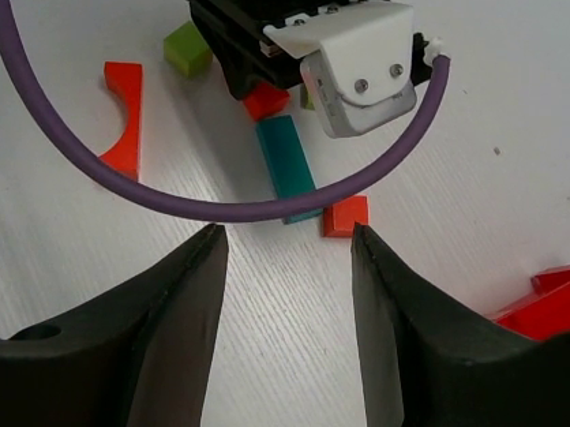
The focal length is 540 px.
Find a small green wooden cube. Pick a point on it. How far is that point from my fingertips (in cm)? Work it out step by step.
Where the fingertips would meet: at (288, 238), depth ≈ 14.9 cm
Small green wooden cube: at (188, 53), depth ≈ 36.9 cm
Ahead = object depth - fingertip depth = 36.9 - 14.9 = 22.0 cm
Right of the fingertips ≈ -7.8 cm
Down from the fingertips ≈ -10.3 cm
Distance = √(ahead² + right² + down²) = √(22.0² + (-7.8)² + (-10.3)²) = 25.5 cm
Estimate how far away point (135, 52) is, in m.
0.384
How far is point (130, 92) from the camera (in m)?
0.349
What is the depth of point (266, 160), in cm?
38.1
